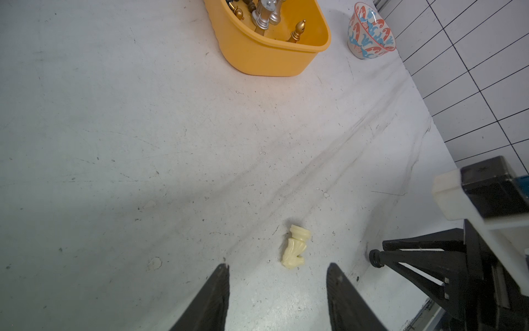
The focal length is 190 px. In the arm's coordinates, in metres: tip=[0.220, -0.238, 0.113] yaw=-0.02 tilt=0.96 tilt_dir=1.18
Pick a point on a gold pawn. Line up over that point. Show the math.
Gold pawn: pixel (300, 26)
Going straight down, the gripper lands at: (225, 261)
Offset right in the picture ~ 0.065 m
Offset up in the picture ~ 0.286 m
Picture right, in the arm's axes = (cos(yaw), sin(yaw)) = (cos(-0.02), sin(-0.02)) = (1.000, -0.020)
Picture up, in the arm's axes = (-sin(yaw), cos(yaw)) = (0.020, 1.000)
Move = offset right * picture right + offset up * picture up = 0.065 * (1.000, -0.020) + 0.286 * (0.020, 1.000) = (0.071, 0.285) m
Target = tip + move = (0.220, -0.238) + (0.071, 0.285) = (0.291, 0.047) m
Distance to move = sqrt(0.071**2 + 0.285**2) = 0.294 m
Lined up before moving (within 0.02 m)? 0.294 >= 0.02, so no
